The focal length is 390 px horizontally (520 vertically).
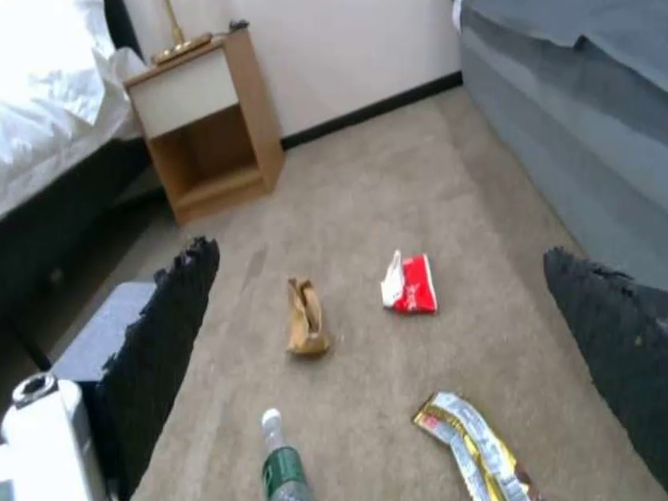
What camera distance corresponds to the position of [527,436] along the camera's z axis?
517mm

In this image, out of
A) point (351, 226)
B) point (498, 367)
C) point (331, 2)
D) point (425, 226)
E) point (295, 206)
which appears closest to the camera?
point (498, 367)

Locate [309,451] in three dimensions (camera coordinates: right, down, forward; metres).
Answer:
(-0.039, 0.240, 0.619)

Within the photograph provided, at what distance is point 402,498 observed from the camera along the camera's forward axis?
1.694 feet

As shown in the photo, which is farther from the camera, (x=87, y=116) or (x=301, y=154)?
(x=301, y=154)

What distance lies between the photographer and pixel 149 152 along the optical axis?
1.492 metres

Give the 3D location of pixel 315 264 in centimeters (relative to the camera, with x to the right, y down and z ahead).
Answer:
(-4.9, 2.8, 102.1)

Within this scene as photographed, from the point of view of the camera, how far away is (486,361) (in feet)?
2.047

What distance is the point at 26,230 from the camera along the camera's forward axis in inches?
40.79

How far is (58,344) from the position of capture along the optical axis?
118.6 cm

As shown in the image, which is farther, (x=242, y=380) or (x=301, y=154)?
(x=301, y=154)

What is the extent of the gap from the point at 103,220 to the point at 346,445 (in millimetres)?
1906

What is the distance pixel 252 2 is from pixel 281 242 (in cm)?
92.1

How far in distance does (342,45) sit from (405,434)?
1402 millimetres

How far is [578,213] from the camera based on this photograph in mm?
711

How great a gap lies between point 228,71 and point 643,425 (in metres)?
1.438

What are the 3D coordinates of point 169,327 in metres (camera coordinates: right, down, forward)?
(-0.038, 0.013, 0.092)

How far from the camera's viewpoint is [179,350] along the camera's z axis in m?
0.096

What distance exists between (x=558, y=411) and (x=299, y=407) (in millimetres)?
410

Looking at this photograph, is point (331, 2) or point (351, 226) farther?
point (331, 2)

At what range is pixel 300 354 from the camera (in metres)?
0.791

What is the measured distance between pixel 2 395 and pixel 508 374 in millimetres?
1257

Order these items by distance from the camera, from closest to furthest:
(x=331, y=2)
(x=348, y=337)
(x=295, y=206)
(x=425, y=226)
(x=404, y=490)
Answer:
(x=404, y=490)
(x=348, y=337)
(x=425, y=226)
(x=295, y=206)
(x=331, y=2)
